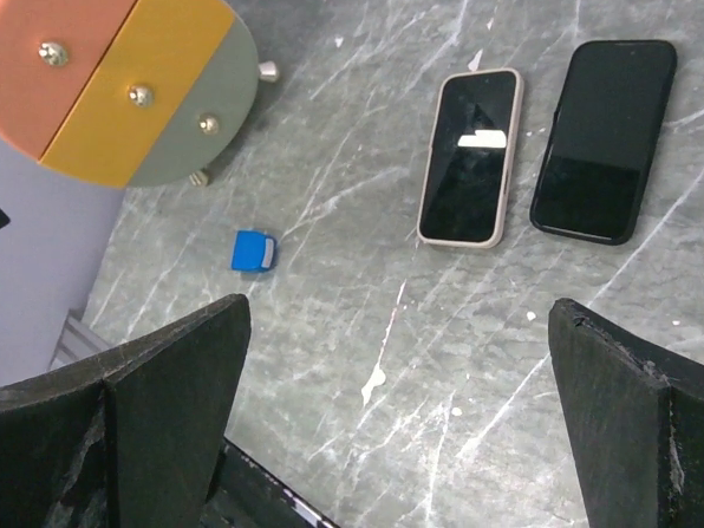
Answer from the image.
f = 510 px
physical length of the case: 5.9 in
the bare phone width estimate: 3.0 in
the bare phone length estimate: 5.9 in
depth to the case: 16.3 in
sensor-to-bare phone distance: 14.6 in
